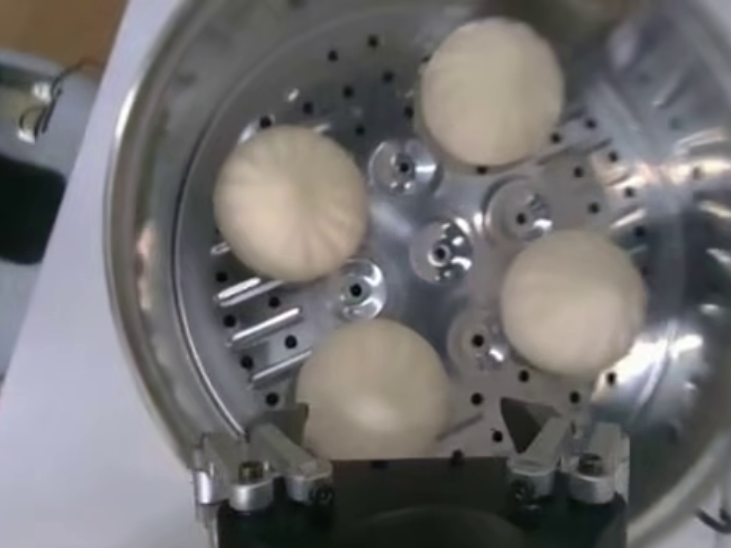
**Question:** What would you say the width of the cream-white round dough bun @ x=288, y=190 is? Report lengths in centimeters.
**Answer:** 7.1 cm

